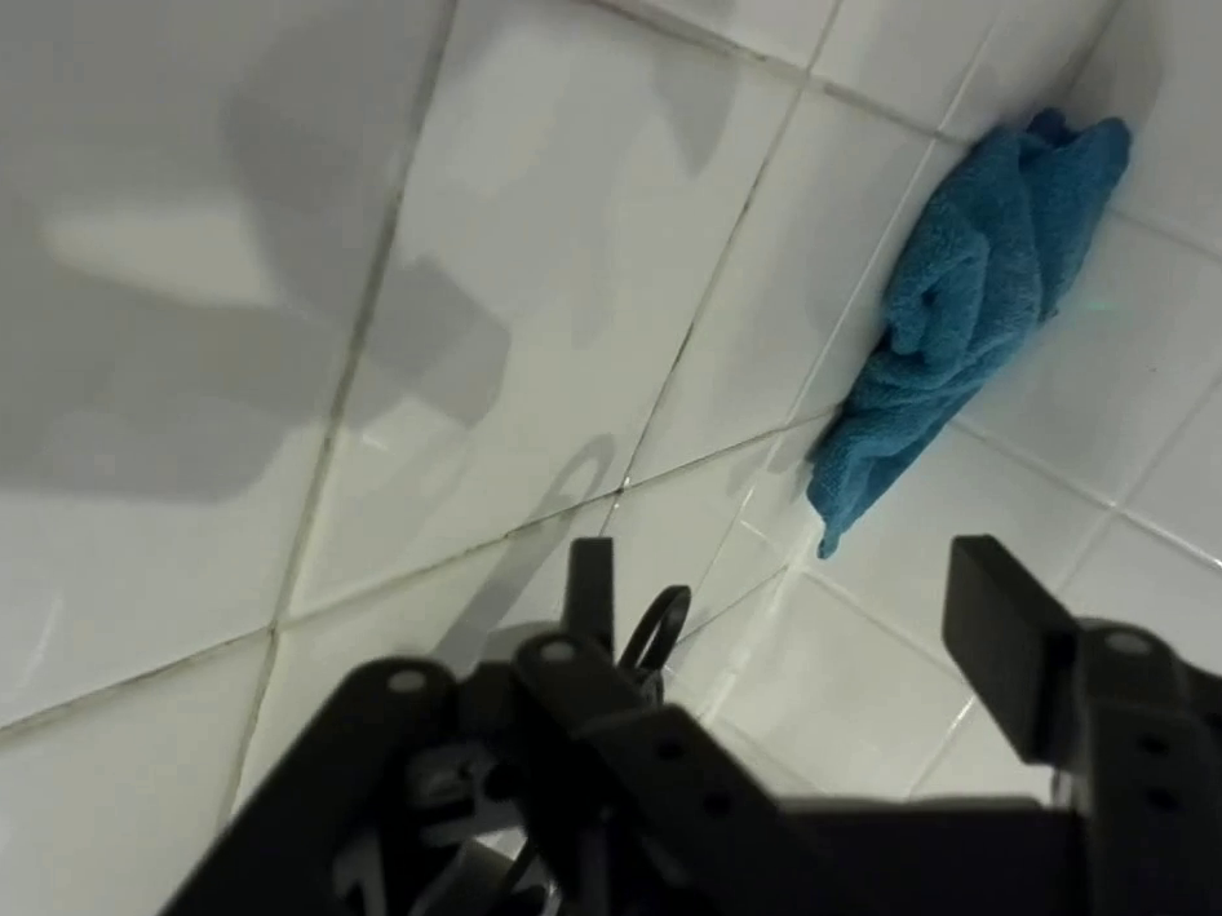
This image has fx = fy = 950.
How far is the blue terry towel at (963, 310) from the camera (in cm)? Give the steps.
Physical size ≈ 18.7 cm
Endpoints: (847, 529), (1064, 122)
Apparent size = √((1064 − 847)² + (529 − 122)²) = 461 px
Distance = focal length × physical size / apparent size = 950 × 18.7 / 461 = 38.5 cm
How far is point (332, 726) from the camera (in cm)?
10.5
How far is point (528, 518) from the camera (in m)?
0.22
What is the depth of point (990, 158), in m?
0.34
